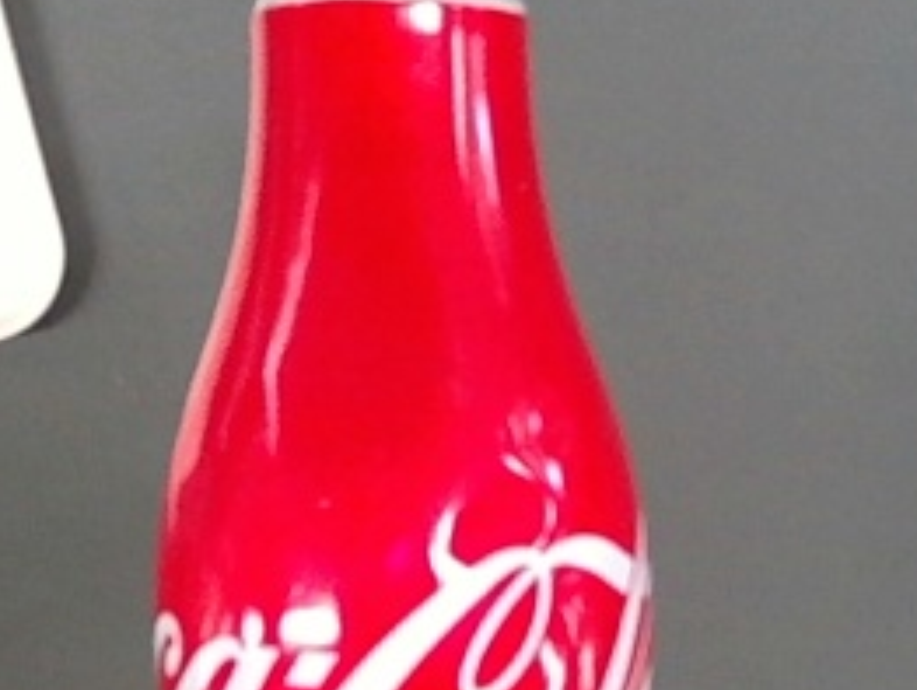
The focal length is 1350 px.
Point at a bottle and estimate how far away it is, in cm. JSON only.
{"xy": [400, 576], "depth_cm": 11.8}
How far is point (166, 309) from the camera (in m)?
0.48
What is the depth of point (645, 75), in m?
0.46
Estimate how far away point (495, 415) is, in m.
0.12
